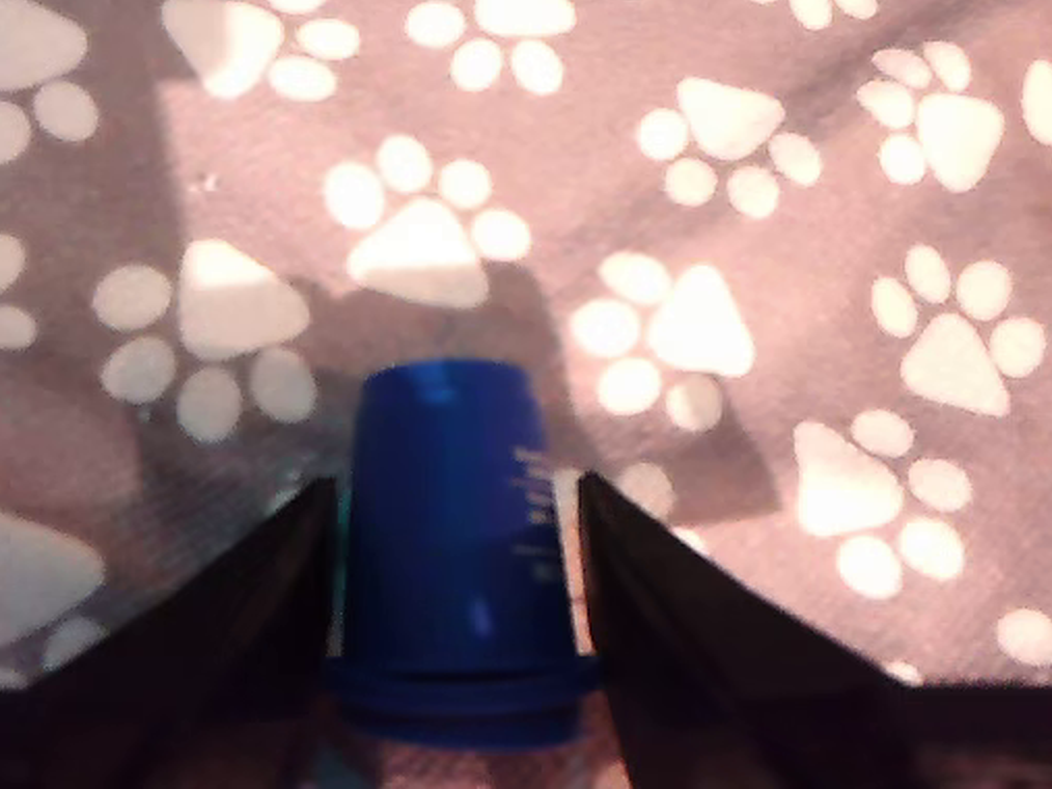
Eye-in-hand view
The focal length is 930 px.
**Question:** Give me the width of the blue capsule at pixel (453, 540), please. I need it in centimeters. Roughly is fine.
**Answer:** Maybe 3 cm.

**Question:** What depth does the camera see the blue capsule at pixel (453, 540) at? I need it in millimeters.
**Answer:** 106 mm, roughly.

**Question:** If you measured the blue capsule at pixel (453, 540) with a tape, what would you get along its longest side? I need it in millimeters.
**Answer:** My estimate is 44 mm.

